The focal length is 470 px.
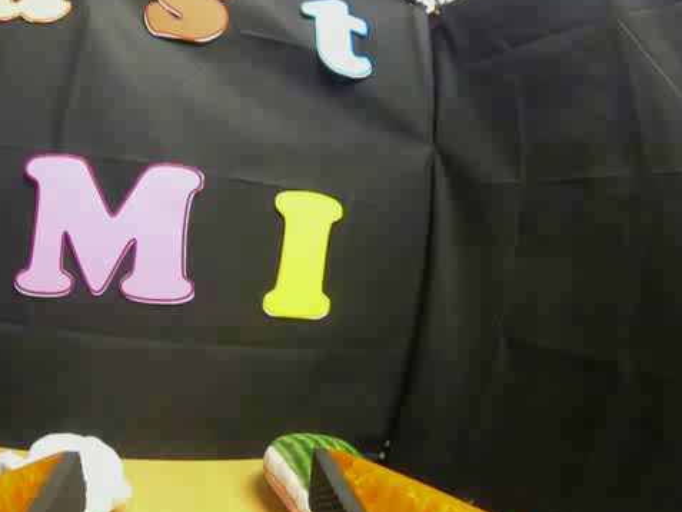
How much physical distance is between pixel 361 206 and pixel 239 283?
13.46 inches

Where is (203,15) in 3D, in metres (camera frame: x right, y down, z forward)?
(-0.258, -0.604, 0.862)

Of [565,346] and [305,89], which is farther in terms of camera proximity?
[305,89]

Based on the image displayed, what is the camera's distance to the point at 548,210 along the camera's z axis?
89.4 centimetres

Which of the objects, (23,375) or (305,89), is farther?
(305,89)

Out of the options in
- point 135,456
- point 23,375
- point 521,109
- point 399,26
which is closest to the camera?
point 23,375

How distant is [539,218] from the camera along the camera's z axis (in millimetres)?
911

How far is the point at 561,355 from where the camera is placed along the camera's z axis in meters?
0.823

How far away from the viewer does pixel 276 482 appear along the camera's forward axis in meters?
0.573

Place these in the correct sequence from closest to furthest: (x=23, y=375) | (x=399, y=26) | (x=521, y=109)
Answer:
(x=23, y=375), (x=521, y=109), (x=399, y=26)

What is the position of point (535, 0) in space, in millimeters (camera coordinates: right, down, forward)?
(517, -668, 885)

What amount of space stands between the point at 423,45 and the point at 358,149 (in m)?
0.443

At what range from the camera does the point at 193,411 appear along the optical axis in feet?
2.879

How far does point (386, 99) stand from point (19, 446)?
1.217 meters

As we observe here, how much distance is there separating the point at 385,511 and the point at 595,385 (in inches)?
32.12

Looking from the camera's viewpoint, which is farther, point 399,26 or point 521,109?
point 399,26

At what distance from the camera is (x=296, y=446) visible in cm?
60.2

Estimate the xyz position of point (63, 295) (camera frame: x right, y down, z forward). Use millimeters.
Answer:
(-506, 84, 754)

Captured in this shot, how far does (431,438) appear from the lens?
1.036 m

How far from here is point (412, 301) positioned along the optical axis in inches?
44.69

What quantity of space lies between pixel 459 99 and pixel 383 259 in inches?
19.65

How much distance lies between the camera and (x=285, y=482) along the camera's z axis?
553 mm

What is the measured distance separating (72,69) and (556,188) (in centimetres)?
99.8
